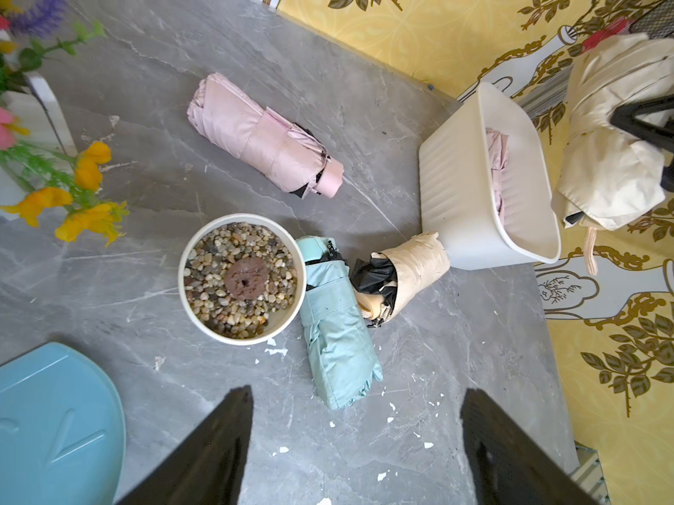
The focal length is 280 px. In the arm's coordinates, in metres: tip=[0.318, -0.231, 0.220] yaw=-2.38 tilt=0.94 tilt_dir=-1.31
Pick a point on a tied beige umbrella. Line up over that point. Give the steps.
Tied beige umbrella: pixel (633, 69)
Spot straight below the gripper: (229, 367)
Gap right in the picture ≈ 0.260 m
Gap up in the picture ≈ 0.236 m
Picture right, in the arm's axes = (cos(yaw), sin(yaw)) = (cos(-2.38), sin(-2.38)) = (-0.724, -0.690)
Picture up, in the arm's axes = (-sin(yaw), cos(yaw)) = (0.690, -0.724)
Move = gap right × picture right + gap up × picture up = 0.260 × (-0.724, -0.690) + 0.236 × (0.690, -0.724) = (-0.025, -0.350) m
Goal = tip + move = (0.318, -0.231) + (-0.025, -0.350) = (0.293, -0.581) m
Distance to move = √((-0.025)² + (-0.350)²) = 0.351 m
Lined up before moving (within 0.02 m)? 0.351 ≥ 0.02, so no
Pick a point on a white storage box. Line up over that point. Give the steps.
White storage box: pixel (482, 243)
Spot straight below the gripper: (229, 367)
Gap right in the picture ≈ 0.272 m
Gap up in the picture ≈ 0.134 m
Picture right, in the arm's axes = (cos(yaw), sin(yaw)) = (cos(-2.38), sin(-2.38)) = (-0.724, -0.690)
Picture up, in the arm's axes = (-sin(yaw), cos(yaw)) = (0.690, -0.724)
Move = gap right × picture right + gap up × picture up = 0.272 × (-0.724, -0.690) + 0.134 × (0.690, -0.724) = (-0.104, -0.285) m
Goal = tip + move = (0.318, -0.231) + (-0.104, -0.285) = (0.214, -0.516) m
Distance to move = √((-0.104)² + (-0.285)²) = 0.303 m
Lined up before moving (within 0.02 m)? 0.303 ≥ 0.02, so no
